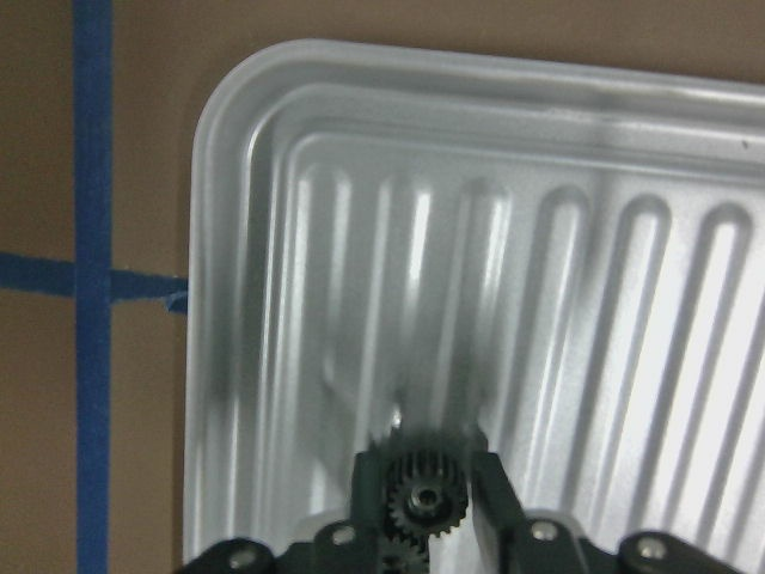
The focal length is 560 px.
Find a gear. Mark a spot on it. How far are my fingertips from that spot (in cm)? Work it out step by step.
Where the fingertips would meet: at (425, 487), depth ≈ 16.0 cm
Gear: at (426, 478), depth ≈ 14.6 cm
Forward = object depth - fingertip depth = 14.6 - 16.0 = -1.4 cm
Right of the fingertips ≈ -0.1 cm
Down from the fingertips ≈ -0.7 cm
Total distance = sqrt(forward^2 + right^2 + down^2) = sqrt((-1.4)^2 + (-0.1)^2 + (-0.7)^2) = 1.6 cm
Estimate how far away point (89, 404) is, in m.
0.159
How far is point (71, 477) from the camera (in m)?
0.165
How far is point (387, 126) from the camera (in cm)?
13.8
